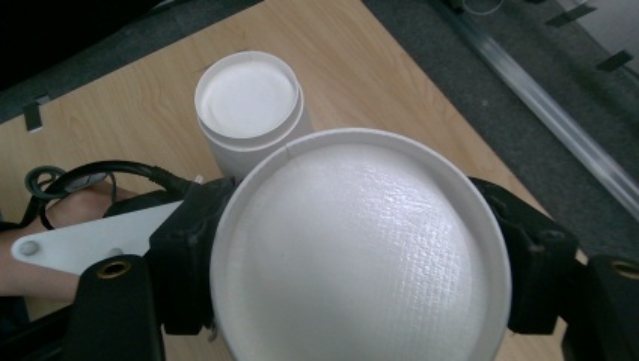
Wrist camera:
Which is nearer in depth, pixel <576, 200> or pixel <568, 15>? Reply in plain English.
Closer: pixel <576, 200>
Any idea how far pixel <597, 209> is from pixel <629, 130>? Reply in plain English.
About 339 mm, straight-line.
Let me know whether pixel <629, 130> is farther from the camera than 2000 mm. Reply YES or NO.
NO
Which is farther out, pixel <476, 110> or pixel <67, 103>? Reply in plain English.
Farther: pixel <476, 110>
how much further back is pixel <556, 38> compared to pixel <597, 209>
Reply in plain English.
About 239 mm.
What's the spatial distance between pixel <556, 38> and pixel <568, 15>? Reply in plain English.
Close to 109 mm.
